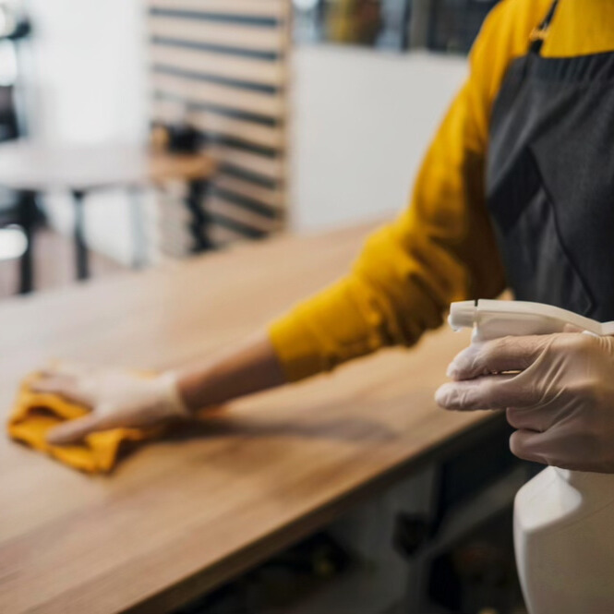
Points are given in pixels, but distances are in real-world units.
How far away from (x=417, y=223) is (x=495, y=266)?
11 cm

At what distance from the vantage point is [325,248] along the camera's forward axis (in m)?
1.57

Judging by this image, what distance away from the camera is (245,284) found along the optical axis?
4.38ft

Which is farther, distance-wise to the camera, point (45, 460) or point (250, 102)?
point (250, 102)

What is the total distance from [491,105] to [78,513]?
628mm

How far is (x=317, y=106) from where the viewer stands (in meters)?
2.43

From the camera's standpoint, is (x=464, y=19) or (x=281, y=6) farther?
(x=281, y=6)

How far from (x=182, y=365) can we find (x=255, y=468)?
26cm

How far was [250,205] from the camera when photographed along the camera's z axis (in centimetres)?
291

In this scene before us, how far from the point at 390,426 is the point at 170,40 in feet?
8.98

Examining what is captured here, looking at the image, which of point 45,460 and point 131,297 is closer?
point 45,460

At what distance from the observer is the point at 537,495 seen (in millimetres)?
525

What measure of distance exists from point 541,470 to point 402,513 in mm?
527

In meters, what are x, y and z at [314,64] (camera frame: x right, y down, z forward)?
(0.03, -0.83, 2.37)

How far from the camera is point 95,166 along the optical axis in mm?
2717

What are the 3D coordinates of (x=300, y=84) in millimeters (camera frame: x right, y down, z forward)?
(-23, -796, 2469)

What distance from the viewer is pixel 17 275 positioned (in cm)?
362

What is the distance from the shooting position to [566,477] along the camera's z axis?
1.64ft

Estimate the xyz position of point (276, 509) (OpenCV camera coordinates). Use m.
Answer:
(-0.03, 0.22, 0.74)

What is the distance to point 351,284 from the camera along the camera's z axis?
857mm

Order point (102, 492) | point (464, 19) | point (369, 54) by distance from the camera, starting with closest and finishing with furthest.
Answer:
point (102, 492), point (464, 19), point (369, 54)

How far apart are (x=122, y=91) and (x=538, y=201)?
3.40 meters

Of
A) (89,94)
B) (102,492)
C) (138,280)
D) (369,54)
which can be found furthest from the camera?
(89,94)
